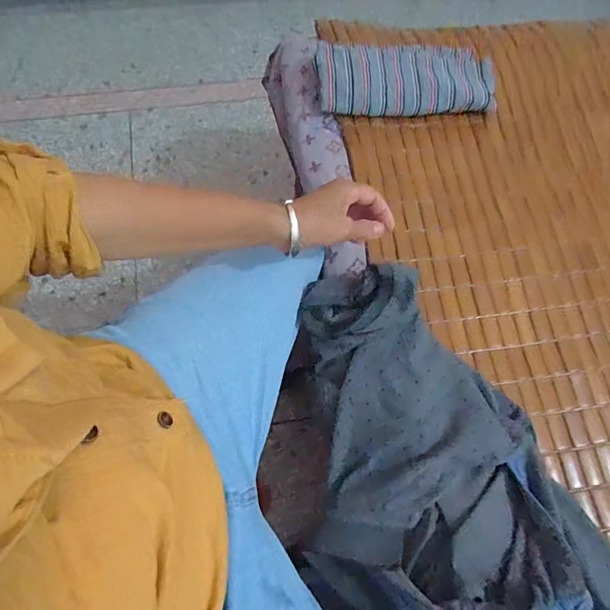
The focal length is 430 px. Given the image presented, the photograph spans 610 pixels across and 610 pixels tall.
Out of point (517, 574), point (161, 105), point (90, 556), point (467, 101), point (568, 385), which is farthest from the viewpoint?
point (161, 105)

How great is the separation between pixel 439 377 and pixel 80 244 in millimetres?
364

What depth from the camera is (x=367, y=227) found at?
0.434 metres

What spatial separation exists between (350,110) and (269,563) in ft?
1.814

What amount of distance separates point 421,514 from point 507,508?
0.080 m

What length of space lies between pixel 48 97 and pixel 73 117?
0.359 ft

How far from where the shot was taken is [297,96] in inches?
24.84

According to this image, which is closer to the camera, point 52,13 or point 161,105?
point 161,105

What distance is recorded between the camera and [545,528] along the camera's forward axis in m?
0.399

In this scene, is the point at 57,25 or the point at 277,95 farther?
the point at 57,25

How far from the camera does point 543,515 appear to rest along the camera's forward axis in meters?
0.405

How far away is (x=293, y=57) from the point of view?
0.682m

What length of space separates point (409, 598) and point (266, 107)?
3.887ft

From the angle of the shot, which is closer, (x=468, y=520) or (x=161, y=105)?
(x=468, y=520)

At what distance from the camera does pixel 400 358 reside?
1.549ft

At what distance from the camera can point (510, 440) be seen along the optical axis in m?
0.437

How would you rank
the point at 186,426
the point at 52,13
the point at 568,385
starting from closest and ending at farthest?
the point at 186,426
the point at 568,385
the point at 52,13

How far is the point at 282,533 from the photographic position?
435 mm

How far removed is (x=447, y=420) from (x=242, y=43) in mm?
1329

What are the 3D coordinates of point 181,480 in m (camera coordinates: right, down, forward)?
(-0.086, 0.122, 0.300)

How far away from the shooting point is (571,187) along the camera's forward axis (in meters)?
0.618

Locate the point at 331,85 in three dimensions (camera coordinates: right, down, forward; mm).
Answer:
(37, -299, 586)

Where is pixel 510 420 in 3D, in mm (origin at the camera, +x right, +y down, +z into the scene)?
(220, 123, 461)
